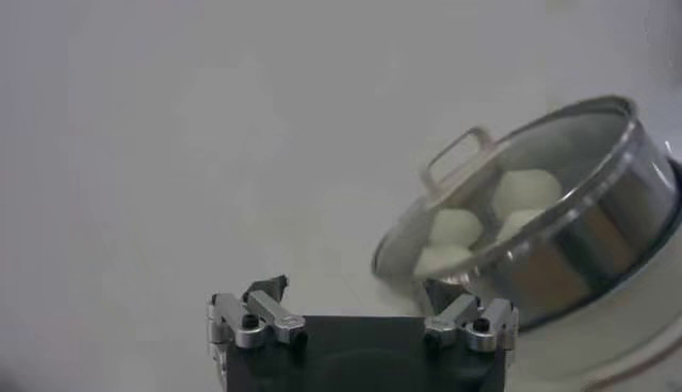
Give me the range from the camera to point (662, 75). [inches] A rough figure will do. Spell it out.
Twenty-nine inches.
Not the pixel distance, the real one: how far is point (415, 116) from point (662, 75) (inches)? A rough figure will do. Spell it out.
Twenty-one inches.
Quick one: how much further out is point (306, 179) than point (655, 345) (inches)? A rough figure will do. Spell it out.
Seventeen inches.
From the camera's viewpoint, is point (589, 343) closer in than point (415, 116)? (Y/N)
Y.
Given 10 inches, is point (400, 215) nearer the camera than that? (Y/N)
N.
